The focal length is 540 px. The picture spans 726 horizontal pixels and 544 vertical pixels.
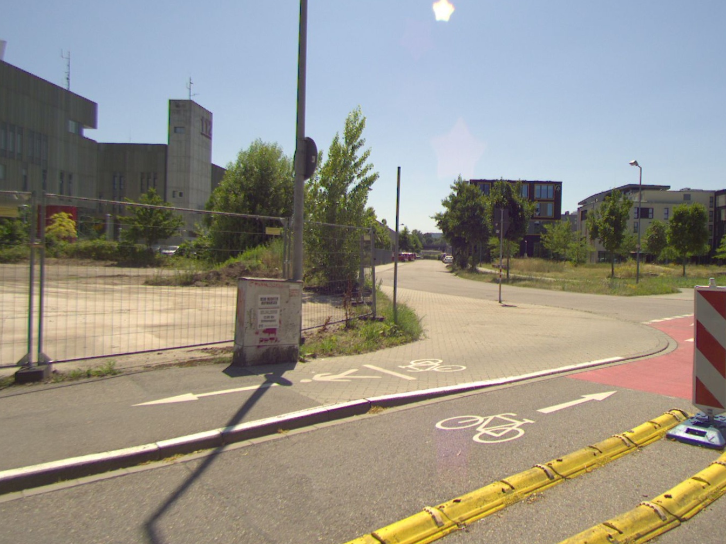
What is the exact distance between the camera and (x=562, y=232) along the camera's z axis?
67368 millimetres

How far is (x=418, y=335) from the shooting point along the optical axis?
384 inches

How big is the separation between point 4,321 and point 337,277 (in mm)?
11228

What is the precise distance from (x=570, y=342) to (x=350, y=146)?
12340 millimetres

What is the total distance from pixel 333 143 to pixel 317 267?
4652 mm

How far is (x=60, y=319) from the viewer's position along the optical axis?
37.5ft

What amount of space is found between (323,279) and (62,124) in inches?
3030

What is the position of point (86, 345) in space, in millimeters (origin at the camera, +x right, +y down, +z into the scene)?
(-4137, 1062, 8573)

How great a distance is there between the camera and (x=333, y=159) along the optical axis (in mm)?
19563

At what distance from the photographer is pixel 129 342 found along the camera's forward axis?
29.2ft

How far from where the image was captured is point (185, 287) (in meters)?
20.5

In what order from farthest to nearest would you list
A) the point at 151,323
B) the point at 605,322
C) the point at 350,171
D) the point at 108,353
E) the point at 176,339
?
the point at 350,171
the point at 605,322
the point at 151,323
the point at 176,339
the point at 108,353

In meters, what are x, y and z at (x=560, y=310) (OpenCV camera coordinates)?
(5.86, 1.11, 15.46)

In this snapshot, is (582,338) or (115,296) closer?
(582,338)

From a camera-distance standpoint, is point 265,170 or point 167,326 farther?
point 265,170

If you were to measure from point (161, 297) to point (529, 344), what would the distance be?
1172 centimetres

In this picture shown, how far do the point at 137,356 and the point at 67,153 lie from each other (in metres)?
87.9

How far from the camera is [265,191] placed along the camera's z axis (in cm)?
3736

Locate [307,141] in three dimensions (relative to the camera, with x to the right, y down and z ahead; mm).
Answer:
(-767, -1786, 7655)

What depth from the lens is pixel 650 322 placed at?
43.0ft

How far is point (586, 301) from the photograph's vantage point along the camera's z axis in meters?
18.5

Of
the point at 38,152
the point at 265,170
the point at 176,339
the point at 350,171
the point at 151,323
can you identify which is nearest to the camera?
the point at 176,339

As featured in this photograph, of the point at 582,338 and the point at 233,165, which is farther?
the point at 233,165
